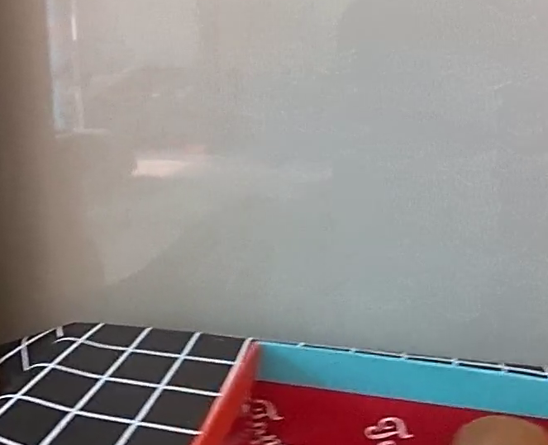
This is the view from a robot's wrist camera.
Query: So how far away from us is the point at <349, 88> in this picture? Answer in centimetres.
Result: 47.1 centimetres
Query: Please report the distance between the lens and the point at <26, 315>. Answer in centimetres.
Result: 54.0 centimetres
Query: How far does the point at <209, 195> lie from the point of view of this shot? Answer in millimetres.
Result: 500 millimetres
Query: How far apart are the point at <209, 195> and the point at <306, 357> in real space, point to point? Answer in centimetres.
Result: 22.5 centimetres
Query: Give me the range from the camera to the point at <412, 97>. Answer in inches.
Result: 18.3 inches
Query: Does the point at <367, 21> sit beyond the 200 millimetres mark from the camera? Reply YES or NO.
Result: YES
